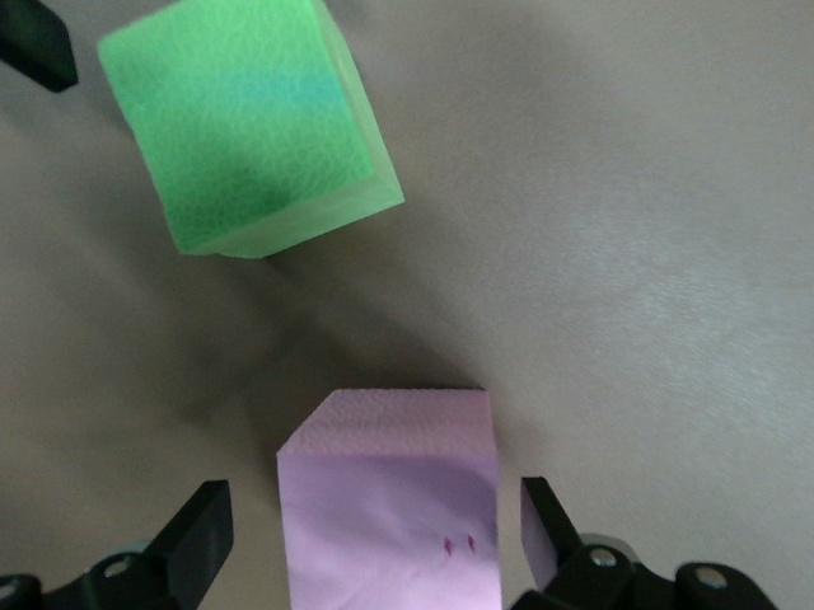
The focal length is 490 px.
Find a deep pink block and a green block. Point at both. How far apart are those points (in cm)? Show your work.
Deep pink block: at (388, 473), depth ≈ 12.0 cm
Green block: at (242, 95), depth ≈ 11.6 cm
Difference in the image plane ≈ 9.7 cm
Depth difference = 12.0 - 11.6 = 0.4 cm
Total distance = sqrt(difference in the image plane^2 + depth difference^2) = sqrt(9.7^2 + 0.4^2) = 9.7 cm
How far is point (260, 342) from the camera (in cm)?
19.1
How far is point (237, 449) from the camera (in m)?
0.197
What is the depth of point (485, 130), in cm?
17.3
